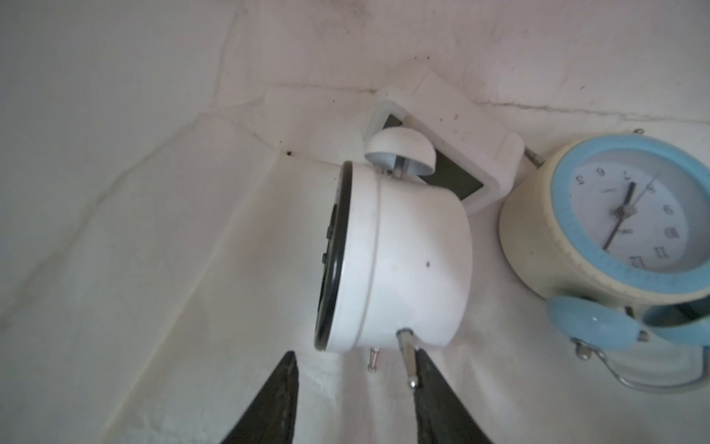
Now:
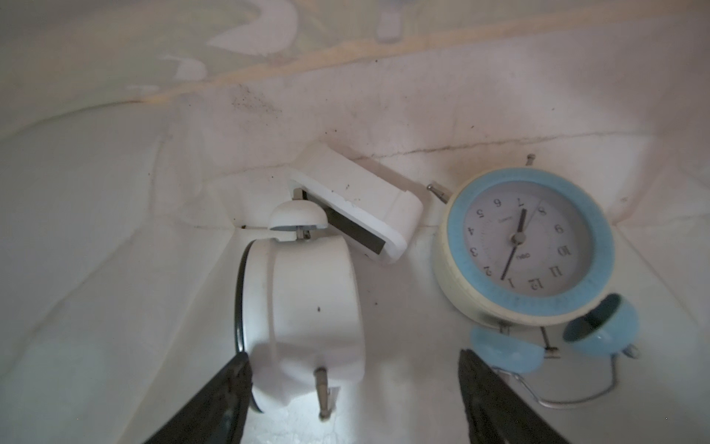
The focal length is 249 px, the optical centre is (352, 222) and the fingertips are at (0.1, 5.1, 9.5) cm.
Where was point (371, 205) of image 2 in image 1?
[481, 142]
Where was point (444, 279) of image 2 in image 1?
[525, 242]
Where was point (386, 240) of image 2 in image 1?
[488, 183]
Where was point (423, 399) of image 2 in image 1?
[482, 364]
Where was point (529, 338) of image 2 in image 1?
[625, 315]
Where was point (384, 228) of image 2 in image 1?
[494, 168]
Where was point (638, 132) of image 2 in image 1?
out of view
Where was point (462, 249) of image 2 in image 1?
[568, 209]
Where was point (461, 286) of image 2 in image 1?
[558, 249]
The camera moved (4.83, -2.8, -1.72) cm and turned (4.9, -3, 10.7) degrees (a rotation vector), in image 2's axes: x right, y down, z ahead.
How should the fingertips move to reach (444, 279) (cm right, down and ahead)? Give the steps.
Same point in image 1: (525, 242)
Lens distortion: small
Corrected for the turn = (525, 242) rotated by (-4.9, 3, -10.7) degrees = (549, 229)
Shift in x = 549 − 444 = 105 px
Pixels from centre = 549 − 352 = 197 px
Depth = (focal length × move right − pixels from centre × move ahead) / shift = (249 × 4.83 − 197 × (-1.72)) / 105 = (1202.67 − (-338.84)) / 105 = 1541.51 / 105 = 14.7 cm
Right of the camera ≈ 5.5 cm
Down from the camera ≈ 3.1 cm
Offset = (right, down, depth) − fingertips = (5.5, 3.1, 14.7) − (0.1, 5.1, 9.5) = (5.4, -2.0, 5.2) cm
Between the fingers? no
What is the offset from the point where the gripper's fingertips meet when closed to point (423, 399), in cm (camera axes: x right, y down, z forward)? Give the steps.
Same point in image 1: (482, 364)
Lens distortion: small
Corrected for the turn = (482, 364) rotated by (-4.9, 3, -10.7) degrees = (535, 368)
Shift in x = 535 − 423 = 112 px
Pixels from centre = 535 − 352 = 183 px
Depth = (focal length × move right − pixels from centre × move ahead) / shift = (249 × 4.83 − 183 × (-1.72)) / 112 = (1202.67 − (-314.76)) / 112 = 1517.43 / 112 = 13.5 cm
Right of the camera ≈ 3.9 cm
Down from the camera ≈ 8.9 cm
Offset = (right, down, depth) − fingertips = (3.9, 8.9, 13.5) − (0.1, 5.1, 9.5) = (3.8, 3.8, 4.0) cm
Between the fingers? no
